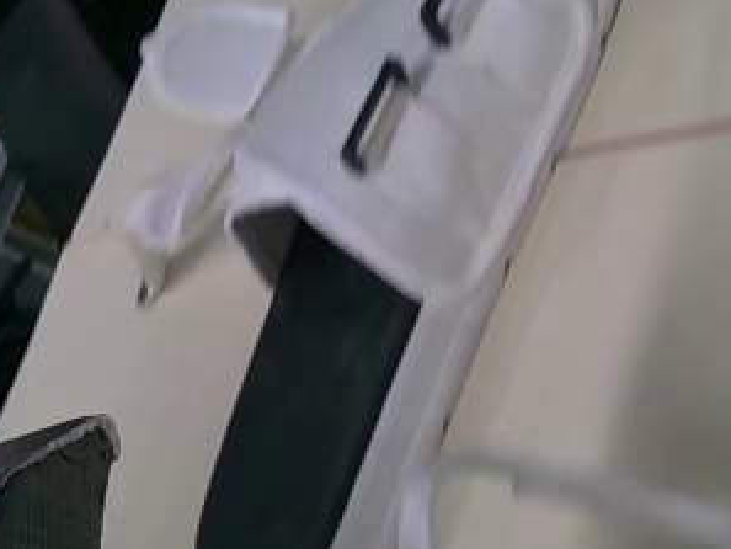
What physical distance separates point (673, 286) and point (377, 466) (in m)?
0.090

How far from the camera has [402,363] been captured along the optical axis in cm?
25.9

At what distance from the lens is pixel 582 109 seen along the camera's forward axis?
280mm

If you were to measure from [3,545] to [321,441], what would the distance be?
20.6 centimetres

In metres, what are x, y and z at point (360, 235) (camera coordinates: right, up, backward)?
(-0.001, 0.010, -0.257)

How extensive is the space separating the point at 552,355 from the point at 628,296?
0.026m

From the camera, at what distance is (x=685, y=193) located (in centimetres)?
23.6

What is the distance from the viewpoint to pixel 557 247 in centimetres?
26.7

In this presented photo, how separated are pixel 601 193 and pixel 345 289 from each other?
8.2cm

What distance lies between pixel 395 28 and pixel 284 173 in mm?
58

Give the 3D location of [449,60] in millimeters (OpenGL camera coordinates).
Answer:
(23, 59, -272)

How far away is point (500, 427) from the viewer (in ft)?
0.831

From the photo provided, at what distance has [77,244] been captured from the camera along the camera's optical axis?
0.715 m

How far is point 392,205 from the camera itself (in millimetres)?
257

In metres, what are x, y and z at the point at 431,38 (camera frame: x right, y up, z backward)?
(0.019, 0.067, -0.279)

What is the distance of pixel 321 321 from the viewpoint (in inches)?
11.76

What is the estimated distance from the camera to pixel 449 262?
25.6cm
